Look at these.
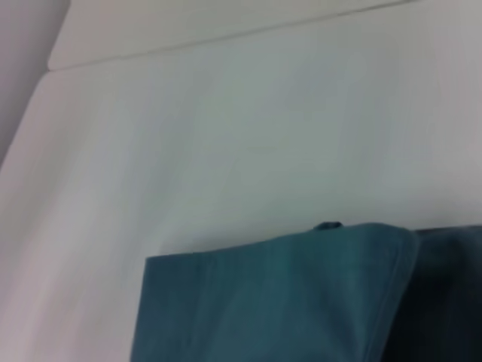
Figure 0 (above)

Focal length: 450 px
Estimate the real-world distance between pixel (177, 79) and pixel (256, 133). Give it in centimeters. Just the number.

15.0

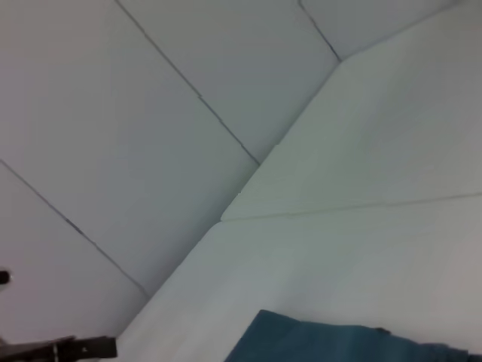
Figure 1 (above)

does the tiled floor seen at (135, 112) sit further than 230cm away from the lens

no

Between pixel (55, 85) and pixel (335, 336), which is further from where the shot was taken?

pixel (55, 85)

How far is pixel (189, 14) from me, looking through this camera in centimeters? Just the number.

104.7

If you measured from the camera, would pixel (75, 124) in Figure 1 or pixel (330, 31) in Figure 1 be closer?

pixel (75, 124) in Figure 1

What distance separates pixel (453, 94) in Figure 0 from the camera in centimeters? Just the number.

29.5

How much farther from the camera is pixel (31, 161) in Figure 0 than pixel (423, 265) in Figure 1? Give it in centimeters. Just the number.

18.8

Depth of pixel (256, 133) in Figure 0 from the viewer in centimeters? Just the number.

39.1

